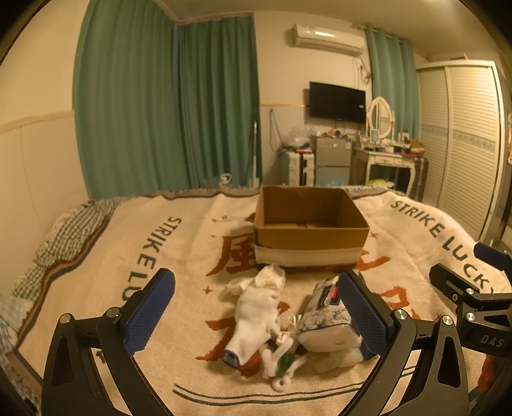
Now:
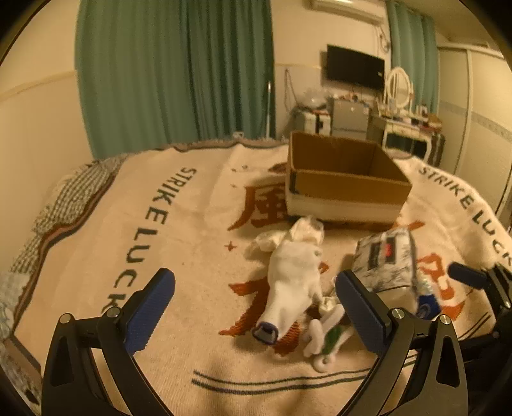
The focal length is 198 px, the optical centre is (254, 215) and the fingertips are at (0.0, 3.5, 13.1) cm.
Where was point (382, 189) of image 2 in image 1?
[340, 236]
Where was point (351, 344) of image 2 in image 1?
[305, 369]
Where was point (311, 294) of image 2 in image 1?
[268, 330]
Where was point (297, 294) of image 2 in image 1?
[256, 329]
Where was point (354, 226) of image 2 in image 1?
[317, 269]
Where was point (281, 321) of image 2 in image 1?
[241, 350]
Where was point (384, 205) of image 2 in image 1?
[343, 249]
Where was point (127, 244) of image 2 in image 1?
[122, 285]
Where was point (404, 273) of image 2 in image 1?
[344, 312]
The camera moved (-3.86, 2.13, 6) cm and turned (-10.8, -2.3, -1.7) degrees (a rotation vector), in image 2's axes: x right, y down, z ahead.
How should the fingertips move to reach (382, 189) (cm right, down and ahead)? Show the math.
Same point in image 1: (340, 236)
Lens distortion: too large to triangulate
Depth by eye ~ 25.7 cm
Right of the camera ~ 19.8 cm
Down from the camera ~ -4.0 cm
Offset = (right, down, depth) - fingertips = (19.8, -4.0, 25.7) - (0.0, 3.5, 13.1) = (19.8, -7.5, 12.6) cm
Would closing now pinch that exact spot? no
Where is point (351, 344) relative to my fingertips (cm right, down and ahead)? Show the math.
Same point in image 1: (305, 369)
Lens distortion: too large to triangulate
Depth by eye ~ 17.2 cm
Right of the camera ~ 11.2 cm
Down from the camera ~ 14.9 cm
Offset = (right, down, depth) - fingertips = (11.2, 14.9, 17.2) - (0.0, 3.5, 13.1) = (11.2, 11.4, 4.1) cm
Would closing now pinch that exact spot? no
